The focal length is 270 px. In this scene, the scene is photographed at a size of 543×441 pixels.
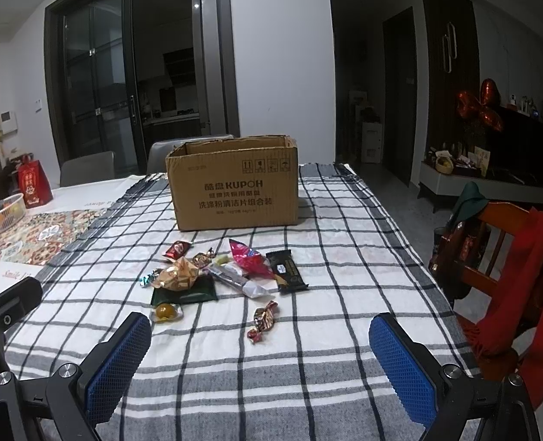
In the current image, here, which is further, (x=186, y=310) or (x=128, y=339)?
(x=186, y=310)

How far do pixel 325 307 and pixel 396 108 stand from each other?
11.042ft

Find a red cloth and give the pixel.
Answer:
[524, 279]

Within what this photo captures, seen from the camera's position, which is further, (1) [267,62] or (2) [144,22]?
(2) [144,22]

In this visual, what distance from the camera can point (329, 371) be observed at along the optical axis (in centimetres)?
23.6

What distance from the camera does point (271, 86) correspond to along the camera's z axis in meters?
1.47

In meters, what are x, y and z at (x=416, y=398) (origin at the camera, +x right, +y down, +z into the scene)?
(0.047, 0.055, 0.061)

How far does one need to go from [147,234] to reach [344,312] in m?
0.41

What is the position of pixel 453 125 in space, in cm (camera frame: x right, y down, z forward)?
(182.9, -97.9, 209.1)

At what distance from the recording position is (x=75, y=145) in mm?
1739

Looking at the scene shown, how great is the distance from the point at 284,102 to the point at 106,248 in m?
1.37

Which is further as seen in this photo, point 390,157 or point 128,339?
point 390,157

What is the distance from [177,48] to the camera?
3067mm

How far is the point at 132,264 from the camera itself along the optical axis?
41.6cm

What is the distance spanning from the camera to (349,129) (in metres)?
3.65

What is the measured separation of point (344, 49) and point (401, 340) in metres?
4.14

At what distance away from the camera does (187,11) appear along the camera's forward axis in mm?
2788

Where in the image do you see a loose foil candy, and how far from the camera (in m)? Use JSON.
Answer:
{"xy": [263, 320], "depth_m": 0.288}

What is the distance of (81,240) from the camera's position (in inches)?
19.64
